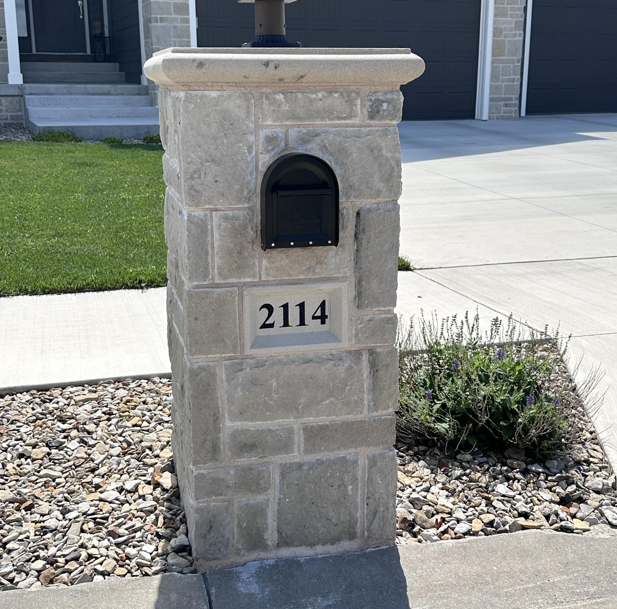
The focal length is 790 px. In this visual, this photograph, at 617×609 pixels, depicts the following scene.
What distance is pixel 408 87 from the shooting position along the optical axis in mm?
16766

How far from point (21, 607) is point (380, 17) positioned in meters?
15.8

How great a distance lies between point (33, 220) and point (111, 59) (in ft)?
36.2

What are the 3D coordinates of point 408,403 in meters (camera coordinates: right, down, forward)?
(0.47, 0.46, 3.68)

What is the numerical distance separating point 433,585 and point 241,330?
1.07 m

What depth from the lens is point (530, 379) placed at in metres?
3.68

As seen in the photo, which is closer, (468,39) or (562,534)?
(562,534)

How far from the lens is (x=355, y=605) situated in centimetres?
257

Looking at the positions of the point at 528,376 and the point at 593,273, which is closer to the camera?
the point at 528,376

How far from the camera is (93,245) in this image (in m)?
6.82

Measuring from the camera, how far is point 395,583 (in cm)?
268

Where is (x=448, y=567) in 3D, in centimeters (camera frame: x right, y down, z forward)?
(49, 91, 276)

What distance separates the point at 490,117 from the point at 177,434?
16.2 m

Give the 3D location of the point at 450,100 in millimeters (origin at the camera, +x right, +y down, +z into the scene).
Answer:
(3171, -4560, 17781)

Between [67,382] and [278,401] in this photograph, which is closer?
[278,401]

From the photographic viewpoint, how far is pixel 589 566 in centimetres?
277

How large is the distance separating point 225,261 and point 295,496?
0.89 metres

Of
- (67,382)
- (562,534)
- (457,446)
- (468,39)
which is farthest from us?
(468,39)

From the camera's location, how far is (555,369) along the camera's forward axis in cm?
427

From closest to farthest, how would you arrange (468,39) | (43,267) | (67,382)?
(67,382), (43,267), (468,39)

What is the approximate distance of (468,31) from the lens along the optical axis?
687 inches

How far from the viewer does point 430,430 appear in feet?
11.8

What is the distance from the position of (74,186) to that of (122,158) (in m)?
2.17
